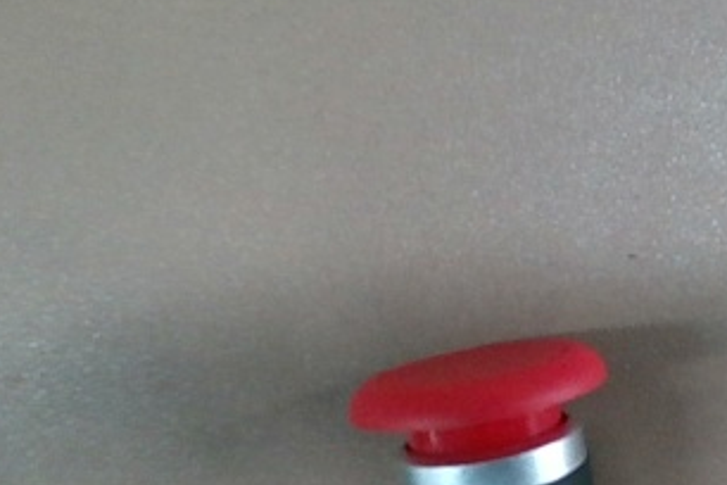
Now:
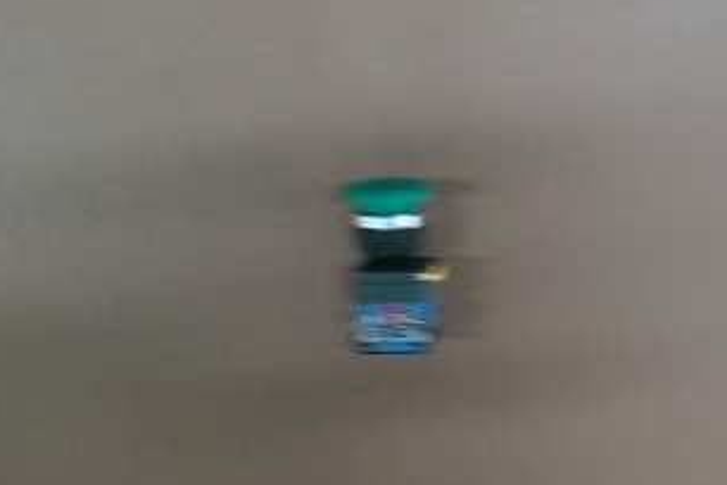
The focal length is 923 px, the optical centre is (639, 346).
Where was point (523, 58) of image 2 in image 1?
[226, 163]
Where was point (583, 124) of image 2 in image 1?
[413, 312]
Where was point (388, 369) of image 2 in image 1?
out of view
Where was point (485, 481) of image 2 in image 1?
out of view
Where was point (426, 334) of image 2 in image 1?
out of view
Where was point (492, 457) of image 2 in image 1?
out of view
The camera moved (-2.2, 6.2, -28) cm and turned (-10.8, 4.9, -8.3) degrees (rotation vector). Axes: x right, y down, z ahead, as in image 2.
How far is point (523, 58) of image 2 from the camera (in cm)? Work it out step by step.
Same point in image 1: (226, 163)
Lens distortion: small
With the camera's turn undone = (226, 163) rotated by (10.8, -4.9, 8.3) degrees = (144, -112)
Disparity in x = 144 - 523 = -379 px
Pixels from centre = 144 - 639 = -495 px
Depth = (focal length * move right - pixels from centre * move ahead) / disparity = (923 * (-2.2) - (-495) * (-28)) / (-379) = (-2030.6 - 13860) / (-379) = -15890.6 / (-379) = 41.9 cm
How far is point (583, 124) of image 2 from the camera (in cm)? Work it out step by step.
Same point in image 1: (413, 312)
Lens distortion: small
With the camera's turn undone = (413, 312) rotated by (10.8, -4.9, 8.3) degrees = (340, 91)
Disparity in x = 340 - 583 = -243 px
Pixels from centre = 340 - 639 = -299 px
Depth = (focal length * move right - pixels from centre * move ahead) / disparity = (923 * (-2.2) - (-299) * (-28)) / (-243) = (-2030.6 - 8372) / (-243) = -10402.6 / (-243) = 42.8 cm
